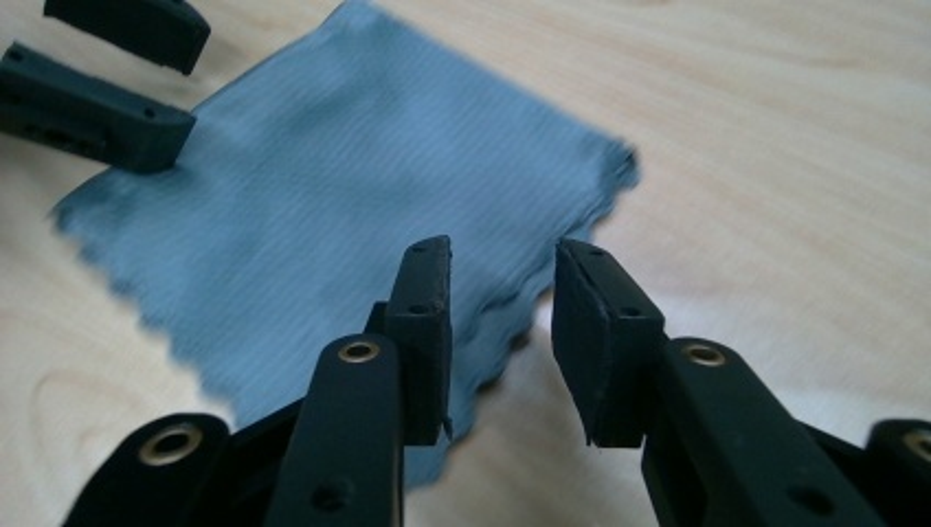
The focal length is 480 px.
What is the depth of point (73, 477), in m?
0.11
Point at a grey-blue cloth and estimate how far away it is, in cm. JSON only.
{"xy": [367, 148], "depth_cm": 15.1}
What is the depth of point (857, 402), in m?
0.11
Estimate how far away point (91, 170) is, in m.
0.16
